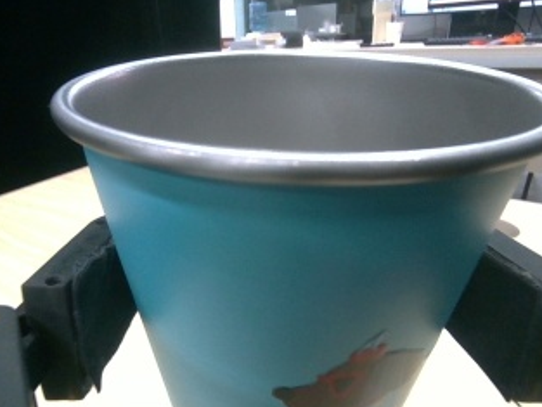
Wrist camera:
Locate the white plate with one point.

This image doesn't seem to have a white plate in it.

